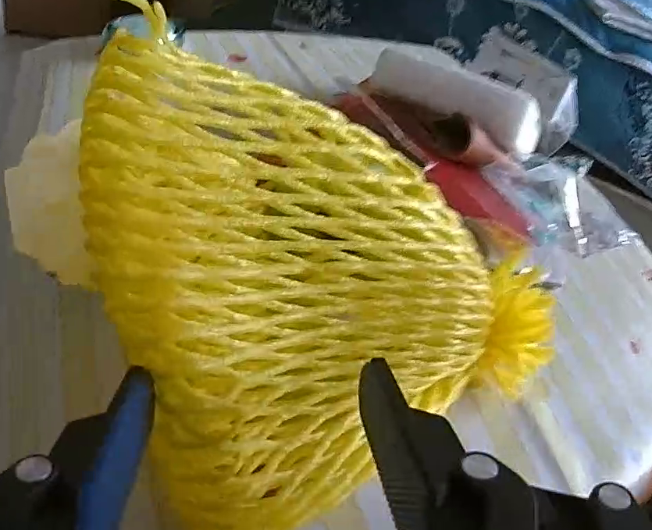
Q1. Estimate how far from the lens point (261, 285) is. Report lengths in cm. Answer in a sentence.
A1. The depth of point (261, 285) is 12.1 cm.

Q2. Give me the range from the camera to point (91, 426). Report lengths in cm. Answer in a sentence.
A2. From the viewpoint of this photo, point (91, 426) is 8.2 cm away.

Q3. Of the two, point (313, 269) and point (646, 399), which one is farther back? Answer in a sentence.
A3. Of point (313, 269) and point (646, 399), the more remote from the camera is point (646, 399).

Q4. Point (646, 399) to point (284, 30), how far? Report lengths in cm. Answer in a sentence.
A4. Going straight from point (646, 399) to point (284, 30) covers 63.0 cm.

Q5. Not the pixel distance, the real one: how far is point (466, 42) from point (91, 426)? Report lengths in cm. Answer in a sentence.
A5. The straight-line distance between point (466, 42) and point (91, 426) is 65.5 cm.

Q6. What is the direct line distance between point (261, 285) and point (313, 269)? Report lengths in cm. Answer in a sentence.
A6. The distance separating point (261, 285) and point (313, 269) is roughly 1.6 cm.

